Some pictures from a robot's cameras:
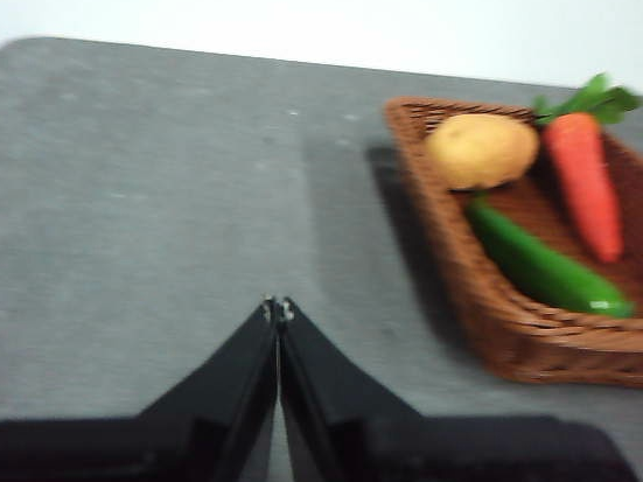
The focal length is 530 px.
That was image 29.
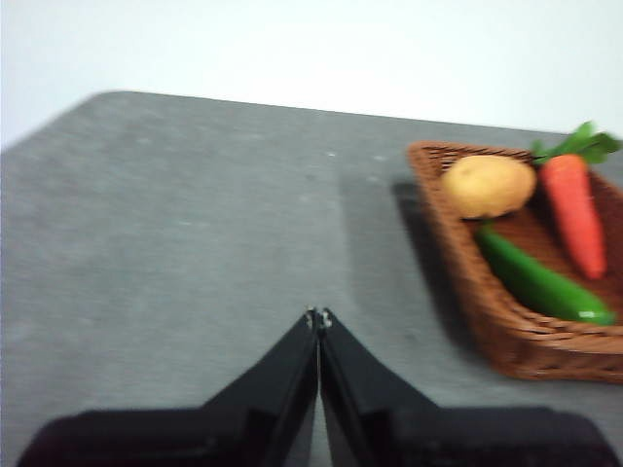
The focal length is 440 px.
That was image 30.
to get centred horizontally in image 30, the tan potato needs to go left.
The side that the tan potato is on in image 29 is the right.
